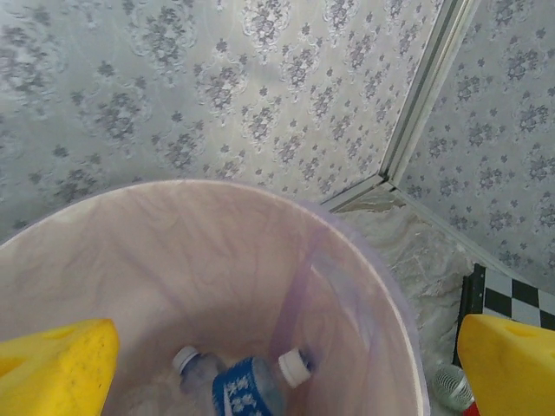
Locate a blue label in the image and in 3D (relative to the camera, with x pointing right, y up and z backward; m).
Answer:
(244, 391), at (-0.034, -0.169, -0.313)

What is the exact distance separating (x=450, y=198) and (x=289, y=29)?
1.697 ft

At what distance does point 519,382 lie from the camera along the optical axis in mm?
70

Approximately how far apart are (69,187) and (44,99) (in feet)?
0.30

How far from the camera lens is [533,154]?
1.839 ft

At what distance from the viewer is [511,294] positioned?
52.5cm

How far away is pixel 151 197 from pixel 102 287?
0.314 ft

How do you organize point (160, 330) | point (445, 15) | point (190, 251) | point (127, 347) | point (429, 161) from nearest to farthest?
point (190, 251) → point (127, 347) → point (160, 330) → point (445, 15) → point (429, 161)

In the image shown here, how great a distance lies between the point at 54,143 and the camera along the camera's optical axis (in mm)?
300

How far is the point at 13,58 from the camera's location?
246mm

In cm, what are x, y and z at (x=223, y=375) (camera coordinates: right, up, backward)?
(-5.8, -16.6, -33.6)

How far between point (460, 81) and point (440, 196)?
24.0 cm

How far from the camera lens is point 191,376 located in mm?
403

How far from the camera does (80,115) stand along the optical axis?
0.30 meters

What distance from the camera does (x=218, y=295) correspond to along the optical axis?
0.36 m

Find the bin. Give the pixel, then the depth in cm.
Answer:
(381,287), 21.0 cm

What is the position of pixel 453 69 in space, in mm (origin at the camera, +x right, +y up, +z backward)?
(308, 250, -606)

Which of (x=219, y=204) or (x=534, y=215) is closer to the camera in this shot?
(x=219, y=204)

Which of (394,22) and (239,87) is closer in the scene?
(239,87)
